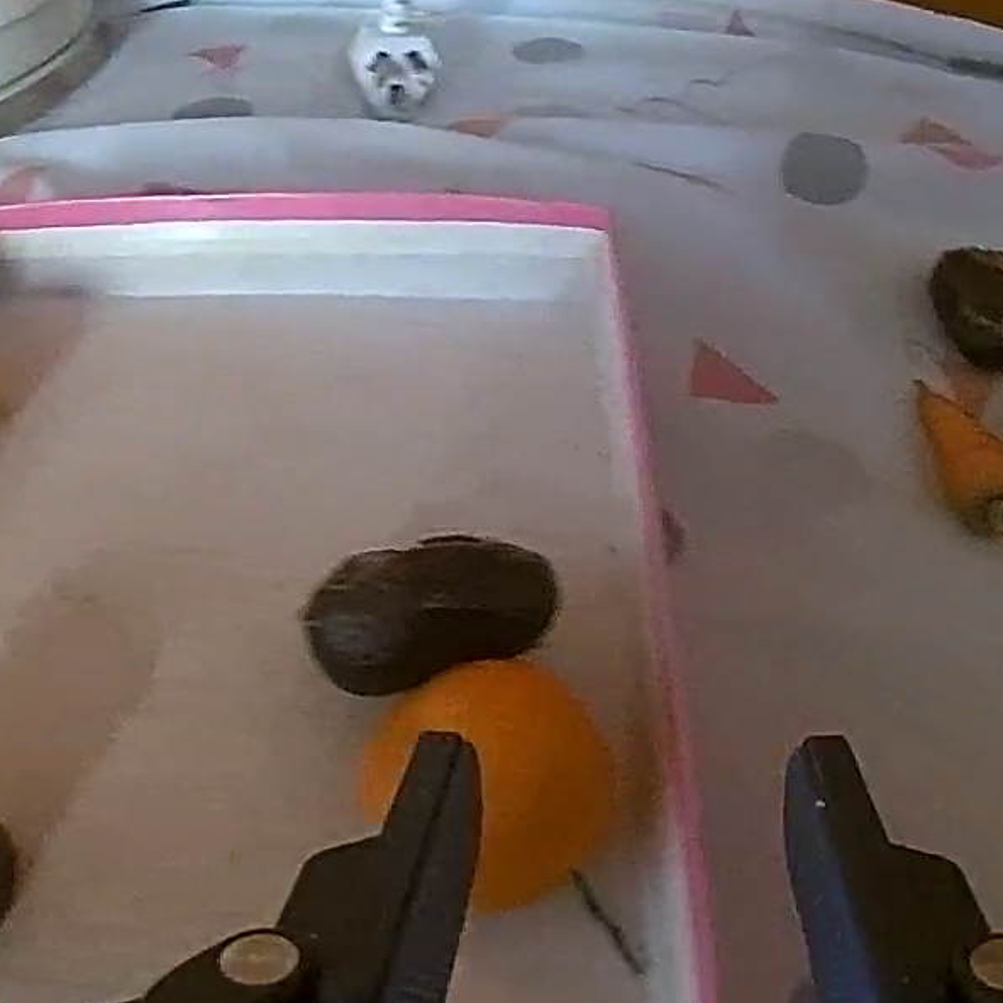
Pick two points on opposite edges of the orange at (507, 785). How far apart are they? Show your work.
Real span ~ 3.8 cm
Edge pixels: (404, 697), (591, 856)
Apparent span = sqrt((591 - 404)**2 + (856 - 697)**2) = 245 px
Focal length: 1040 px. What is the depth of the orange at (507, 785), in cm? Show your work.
Depth = focal length * real span / apparent span = 1040 * 3.8 / 245 = 16.1 cm
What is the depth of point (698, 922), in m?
0.141
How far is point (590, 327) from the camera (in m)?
0.273
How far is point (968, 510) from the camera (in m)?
0.246
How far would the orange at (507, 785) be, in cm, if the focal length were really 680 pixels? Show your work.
Depth = focal length * real span / apparent span = 680 * 3.8 / 245 = 10.5 cm
